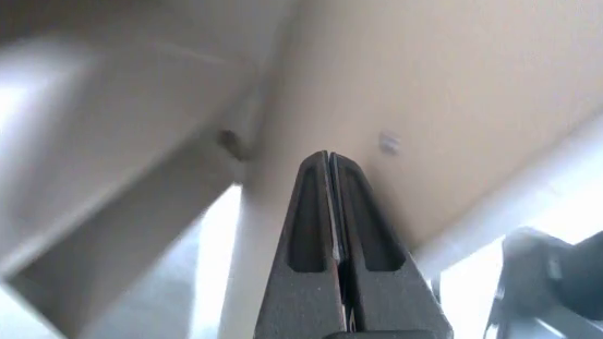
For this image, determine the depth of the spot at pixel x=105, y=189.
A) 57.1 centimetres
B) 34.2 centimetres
B
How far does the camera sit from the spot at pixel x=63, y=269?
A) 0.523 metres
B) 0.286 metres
A
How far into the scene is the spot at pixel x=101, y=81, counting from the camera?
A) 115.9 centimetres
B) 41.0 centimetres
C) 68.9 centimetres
B
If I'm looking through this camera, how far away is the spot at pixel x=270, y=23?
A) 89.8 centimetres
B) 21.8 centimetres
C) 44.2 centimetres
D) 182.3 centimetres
C
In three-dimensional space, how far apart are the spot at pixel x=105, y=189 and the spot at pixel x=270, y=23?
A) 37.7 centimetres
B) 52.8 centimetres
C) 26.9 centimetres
C
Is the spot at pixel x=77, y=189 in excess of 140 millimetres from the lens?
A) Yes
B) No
A
